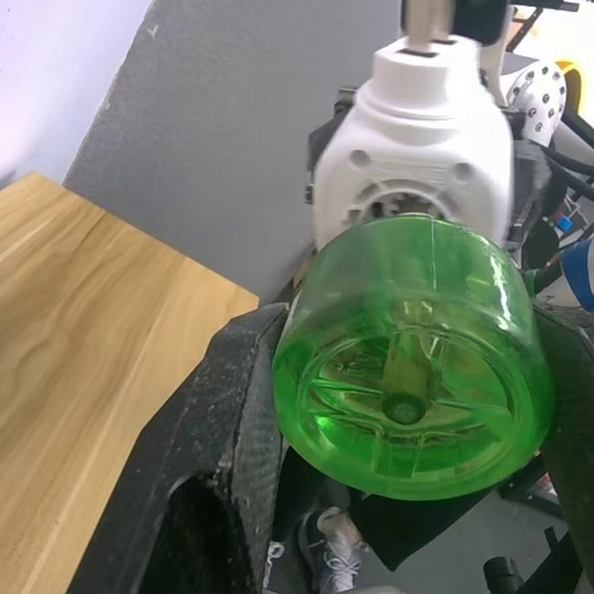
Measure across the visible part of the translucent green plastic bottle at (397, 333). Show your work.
Physical size ~ 5.1 cm
Endpoints: (369, 223), (439, 498)
Size in pixels = sqrt((439 - 369)**2 + (498 - 223)**2) = 284 px
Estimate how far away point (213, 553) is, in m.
0.063
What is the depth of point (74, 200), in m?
0.552
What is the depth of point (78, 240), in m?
0.510
